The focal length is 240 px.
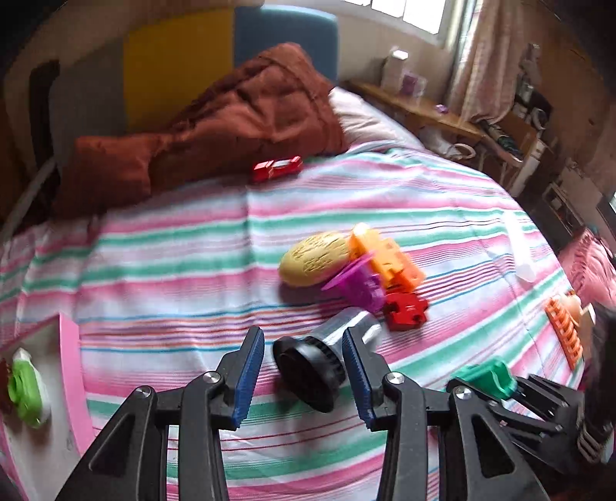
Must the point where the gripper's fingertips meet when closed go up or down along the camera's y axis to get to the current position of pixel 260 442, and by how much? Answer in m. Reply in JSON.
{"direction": "down", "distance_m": 0.085}

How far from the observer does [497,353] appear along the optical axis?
0.595ft

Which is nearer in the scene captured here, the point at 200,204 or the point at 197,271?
the point at 197,271

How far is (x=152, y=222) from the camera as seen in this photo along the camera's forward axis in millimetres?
232

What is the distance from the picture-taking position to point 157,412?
6.0 centimetres

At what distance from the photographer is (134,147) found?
0.22 meters

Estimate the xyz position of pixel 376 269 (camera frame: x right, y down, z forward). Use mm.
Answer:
(67, 1, 209)

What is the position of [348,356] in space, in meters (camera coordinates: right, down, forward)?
(0.022, 0.042, 0.105)

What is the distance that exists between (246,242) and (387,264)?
0.14m

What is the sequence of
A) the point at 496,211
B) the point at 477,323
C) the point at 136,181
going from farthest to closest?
the point at 496,211
the point at 136,181
the point at 477,323

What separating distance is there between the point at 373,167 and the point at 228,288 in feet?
0.96

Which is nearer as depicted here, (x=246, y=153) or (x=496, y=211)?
(x=246, y=153)

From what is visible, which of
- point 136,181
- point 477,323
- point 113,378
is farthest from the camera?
point 136,181

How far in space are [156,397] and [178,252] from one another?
0.584 ft

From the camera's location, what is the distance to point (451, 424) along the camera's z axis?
55mm

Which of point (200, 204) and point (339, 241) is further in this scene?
point (200, 204)

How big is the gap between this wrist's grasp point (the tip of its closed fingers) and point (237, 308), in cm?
8.0

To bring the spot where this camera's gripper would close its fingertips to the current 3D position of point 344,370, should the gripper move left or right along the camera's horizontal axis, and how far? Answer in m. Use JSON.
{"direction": "right", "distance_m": 0.025}

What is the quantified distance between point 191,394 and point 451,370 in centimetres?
21.2

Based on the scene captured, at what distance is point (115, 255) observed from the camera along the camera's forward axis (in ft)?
0.65

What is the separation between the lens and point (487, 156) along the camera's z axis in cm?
119.9

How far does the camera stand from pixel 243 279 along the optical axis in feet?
0.68

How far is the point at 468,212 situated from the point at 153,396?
1.468 ft

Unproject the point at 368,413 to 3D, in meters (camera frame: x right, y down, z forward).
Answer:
(0.022, 0.049, 0.067)

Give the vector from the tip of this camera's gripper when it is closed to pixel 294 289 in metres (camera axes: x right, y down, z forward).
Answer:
(-0.007, -0.017, 0.077)

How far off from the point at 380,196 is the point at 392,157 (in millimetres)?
148

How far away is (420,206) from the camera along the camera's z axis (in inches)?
12.05
